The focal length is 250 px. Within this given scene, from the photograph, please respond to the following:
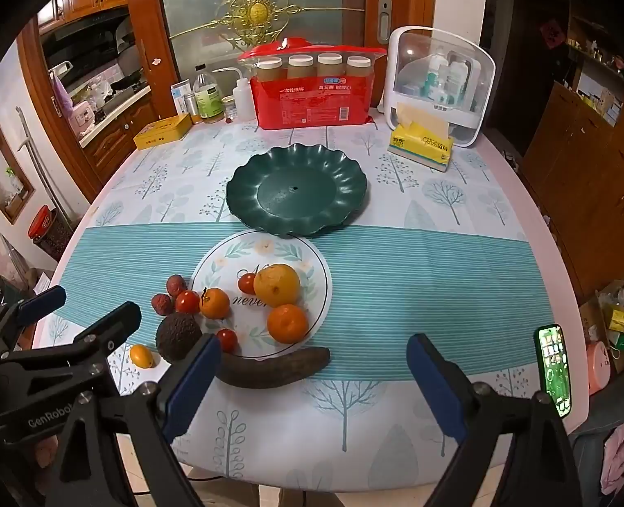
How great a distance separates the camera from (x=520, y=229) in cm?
36.9

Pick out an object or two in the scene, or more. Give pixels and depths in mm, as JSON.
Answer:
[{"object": "blackened banana", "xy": [276, 367], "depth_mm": 236}, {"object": "round white floral mat", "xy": [231, 258], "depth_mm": 353}, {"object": "kumquat", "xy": [141, 356], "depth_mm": 244}, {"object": "dark avocado", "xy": [177, 342], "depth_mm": 230}, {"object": "large yellow-orange fruit", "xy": [276, 285], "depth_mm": 274}, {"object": "empty dark green scalloped plate", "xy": [296, 188], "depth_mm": 423}]

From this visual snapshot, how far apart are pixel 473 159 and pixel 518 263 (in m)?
0.31

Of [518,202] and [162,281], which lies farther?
[518,202]

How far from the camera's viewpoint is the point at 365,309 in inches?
11.83

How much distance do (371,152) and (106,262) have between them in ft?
1.93

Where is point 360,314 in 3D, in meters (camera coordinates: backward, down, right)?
(-0.298, 0.075, 0.059)

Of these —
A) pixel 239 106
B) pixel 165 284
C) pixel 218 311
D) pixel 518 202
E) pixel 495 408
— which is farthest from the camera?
pixel 239 106

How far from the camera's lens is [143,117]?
51.80 inches

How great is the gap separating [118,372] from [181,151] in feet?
1.77

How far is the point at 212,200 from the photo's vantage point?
16.94 inches

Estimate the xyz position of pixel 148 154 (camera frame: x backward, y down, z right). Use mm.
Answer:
(-583, -300, -484)

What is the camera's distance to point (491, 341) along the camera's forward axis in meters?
0.26

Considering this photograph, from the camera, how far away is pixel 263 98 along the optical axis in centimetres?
48.8

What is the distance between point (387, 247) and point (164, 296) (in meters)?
0.32

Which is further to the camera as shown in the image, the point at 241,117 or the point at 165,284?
the point at 241,117

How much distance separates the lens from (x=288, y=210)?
0.40 metres

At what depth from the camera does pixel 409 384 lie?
0.24m
